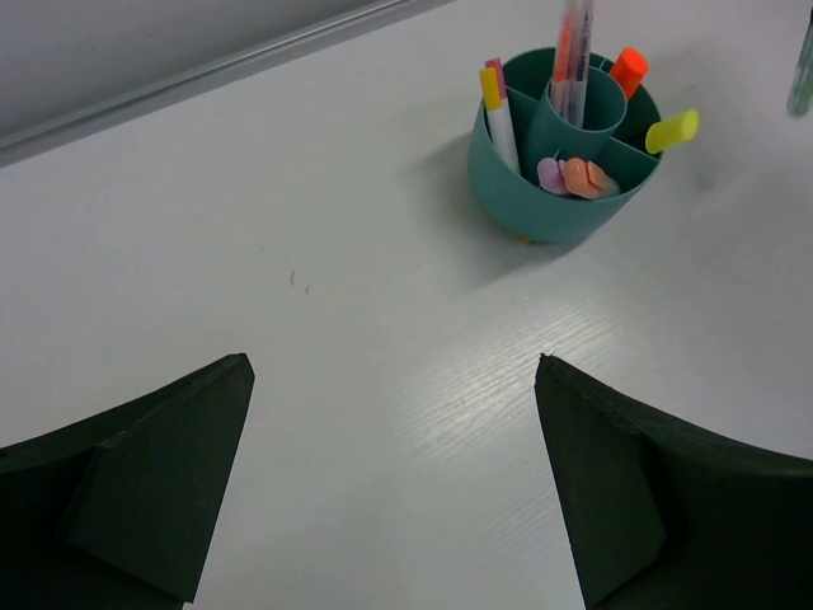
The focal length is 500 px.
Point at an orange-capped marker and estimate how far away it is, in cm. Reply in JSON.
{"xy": [630, 66], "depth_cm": 36.6}
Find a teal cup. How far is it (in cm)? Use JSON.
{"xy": [526, 210], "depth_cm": 39.8}
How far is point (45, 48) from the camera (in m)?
0.44
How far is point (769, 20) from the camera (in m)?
0.58
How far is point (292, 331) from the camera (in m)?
0.41
